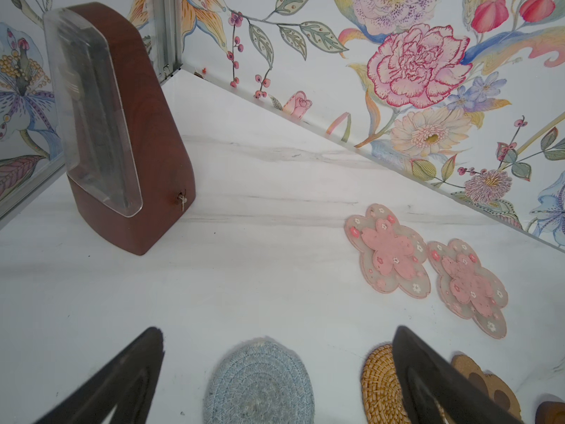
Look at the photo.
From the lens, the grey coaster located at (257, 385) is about 10in away.
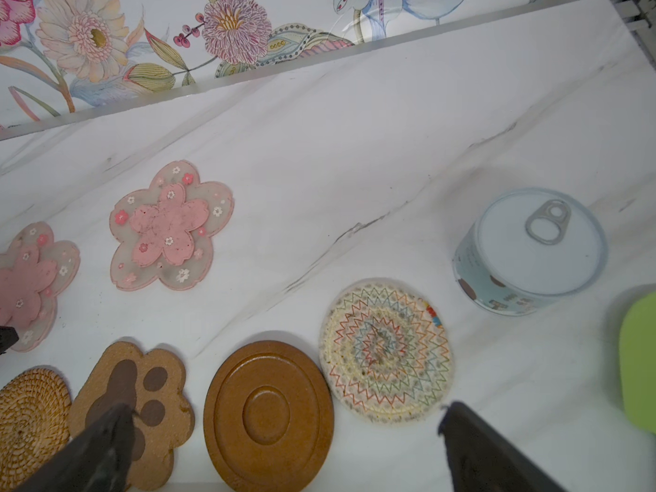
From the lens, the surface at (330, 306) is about 11in away.
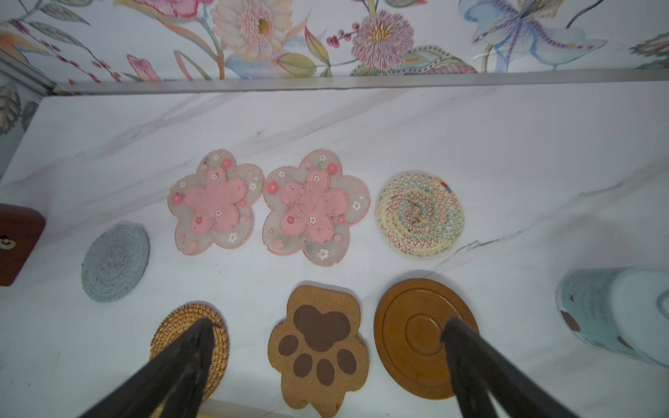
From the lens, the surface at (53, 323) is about 13in away.
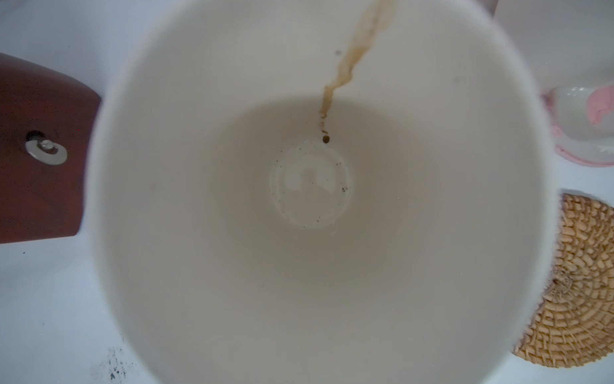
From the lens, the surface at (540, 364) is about 6in away.
